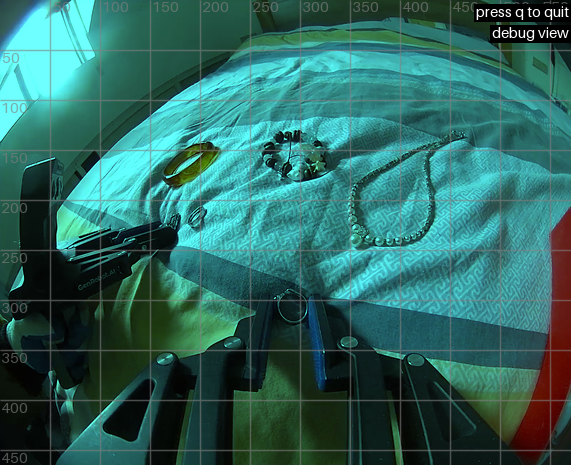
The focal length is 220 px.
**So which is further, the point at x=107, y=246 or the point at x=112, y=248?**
The point at x=107, y=246.

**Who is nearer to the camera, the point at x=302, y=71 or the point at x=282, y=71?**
The point at x=302, y=71.

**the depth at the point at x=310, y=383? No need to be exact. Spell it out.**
Nine centimetres.

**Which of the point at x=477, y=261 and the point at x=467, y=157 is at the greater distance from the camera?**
The point at x=467, y=157.

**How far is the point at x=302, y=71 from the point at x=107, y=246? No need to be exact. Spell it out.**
Forty-eight centimetres.

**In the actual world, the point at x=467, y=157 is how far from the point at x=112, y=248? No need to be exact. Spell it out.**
Thirty-one centimetres.

